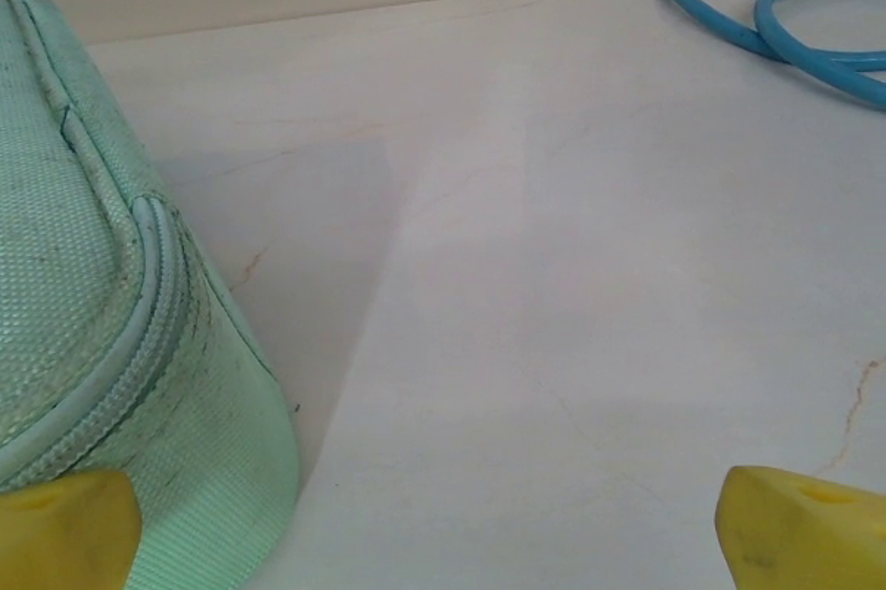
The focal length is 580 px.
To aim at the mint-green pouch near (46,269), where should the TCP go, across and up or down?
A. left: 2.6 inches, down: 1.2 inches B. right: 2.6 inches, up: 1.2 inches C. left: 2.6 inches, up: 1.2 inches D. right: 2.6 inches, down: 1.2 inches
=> C
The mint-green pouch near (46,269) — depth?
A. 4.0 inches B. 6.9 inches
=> A
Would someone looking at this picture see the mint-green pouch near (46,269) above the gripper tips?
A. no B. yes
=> B
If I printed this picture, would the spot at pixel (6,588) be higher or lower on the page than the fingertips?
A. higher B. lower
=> B
